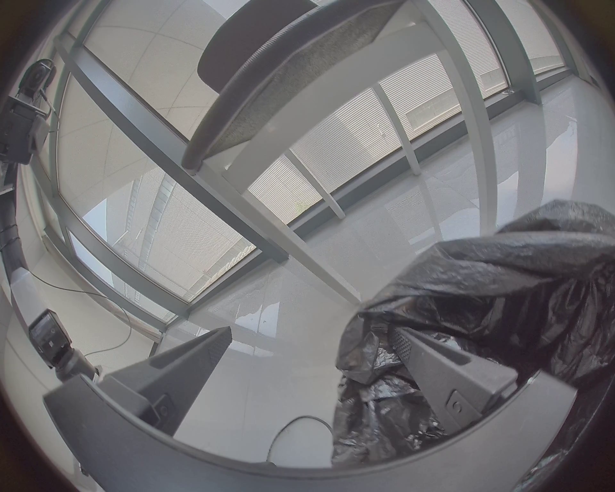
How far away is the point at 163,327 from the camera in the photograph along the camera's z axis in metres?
1.758

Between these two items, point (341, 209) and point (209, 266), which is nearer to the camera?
point (341, 209)

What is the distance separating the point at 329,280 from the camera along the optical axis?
0.321m

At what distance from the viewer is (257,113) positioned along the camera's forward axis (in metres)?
0.175

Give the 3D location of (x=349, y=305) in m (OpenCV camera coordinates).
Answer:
(0.106, 0.145, 0.391)

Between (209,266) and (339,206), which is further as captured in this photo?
(209,266)

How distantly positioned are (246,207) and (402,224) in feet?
1.327

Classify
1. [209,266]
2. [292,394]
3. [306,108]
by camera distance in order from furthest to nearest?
[209,266] > [292,394] > [306,108]

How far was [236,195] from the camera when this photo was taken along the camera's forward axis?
212 millimetres

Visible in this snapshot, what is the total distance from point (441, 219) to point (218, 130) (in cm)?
47.8

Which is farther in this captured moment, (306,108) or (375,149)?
(375,149)

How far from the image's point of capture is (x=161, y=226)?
31.03 inches

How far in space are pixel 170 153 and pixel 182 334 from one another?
4.920 ft

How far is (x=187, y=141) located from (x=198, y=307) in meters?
1.292

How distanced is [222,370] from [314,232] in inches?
28.39

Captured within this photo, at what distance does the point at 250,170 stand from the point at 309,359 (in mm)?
420

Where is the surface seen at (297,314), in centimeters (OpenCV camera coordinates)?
(-2.8, 21.0, 49.1)

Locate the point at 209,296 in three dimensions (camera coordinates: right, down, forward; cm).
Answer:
(-72.9, 37.8, 111.6)

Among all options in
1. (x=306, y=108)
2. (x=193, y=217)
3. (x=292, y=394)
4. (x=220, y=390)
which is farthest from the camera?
(x=193, y=217)

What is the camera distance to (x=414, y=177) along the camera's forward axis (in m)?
0.492

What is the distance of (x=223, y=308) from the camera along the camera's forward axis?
0.882 meters

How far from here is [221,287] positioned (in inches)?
40.47

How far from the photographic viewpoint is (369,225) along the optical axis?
50.8cm
